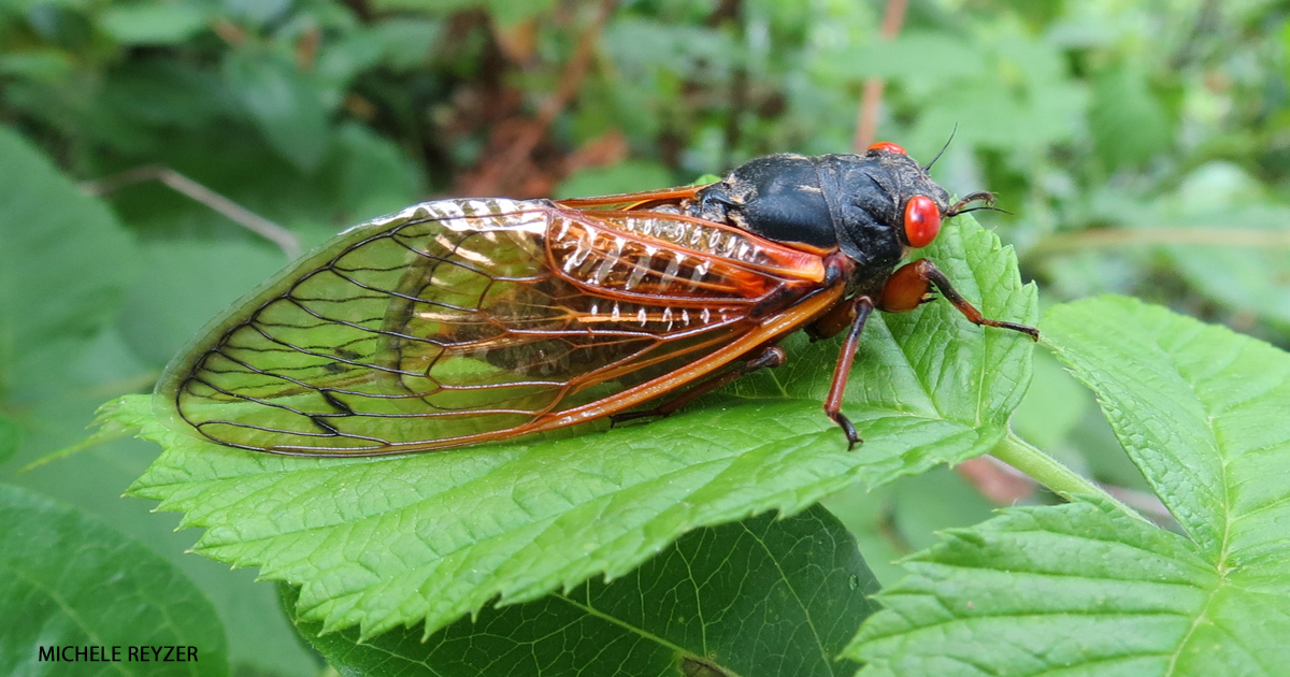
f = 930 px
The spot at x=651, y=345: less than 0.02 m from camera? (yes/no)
no

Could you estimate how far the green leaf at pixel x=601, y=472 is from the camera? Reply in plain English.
The camera sees the green leaf at pixel x=601, y=472 at a depth of 0.041 m.

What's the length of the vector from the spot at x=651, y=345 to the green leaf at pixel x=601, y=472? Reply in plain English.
The Euclidean distance from the spot at x=651, y=345 to the green leaf at pixel x=601, y=472 measures 0.011 m.

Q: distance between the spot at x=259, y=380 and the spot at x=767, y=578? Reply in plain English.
The actual distance between the spot at x=259, y=380 and the spot at x=767, y=578 is close to 0.029 m.

